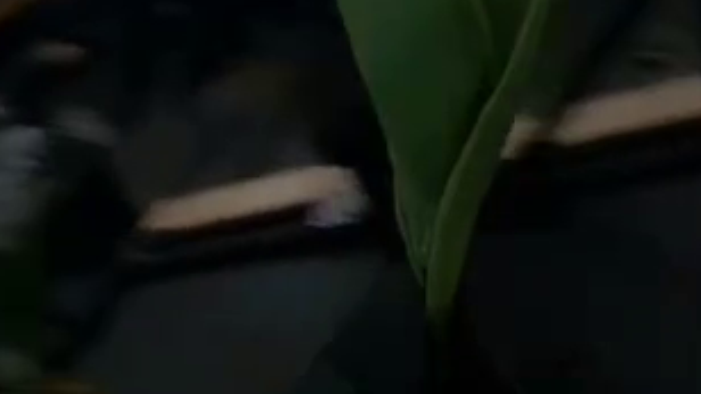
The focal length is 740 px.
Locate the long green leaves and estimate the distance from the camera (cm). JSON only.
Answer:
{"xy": [424, 30], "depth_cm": 10.1}

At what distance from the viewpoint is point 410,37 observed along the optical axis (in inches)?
4.00

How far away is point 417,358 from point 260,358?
0.645 meters

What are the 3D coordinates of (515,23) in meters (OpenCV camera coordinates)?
(0.023, -0.024, 0.102)

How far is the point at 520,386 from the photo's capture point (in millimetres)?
69

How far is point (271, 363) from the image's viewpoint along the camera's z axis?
68.9 centimetres

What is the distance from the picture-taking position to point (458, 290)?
0.094m

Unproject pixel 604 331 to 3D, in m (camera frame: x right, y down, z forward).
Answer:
(0.198, 0.105, 0.569)

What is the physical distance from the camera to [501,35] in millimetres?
102

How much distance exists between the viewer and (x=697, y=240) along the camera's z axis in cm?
61.2

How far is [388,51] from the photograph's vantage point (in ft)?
0.336

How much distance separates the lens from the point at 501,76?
10.0 cm

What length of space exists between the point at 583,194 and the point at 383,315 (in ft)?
2.248
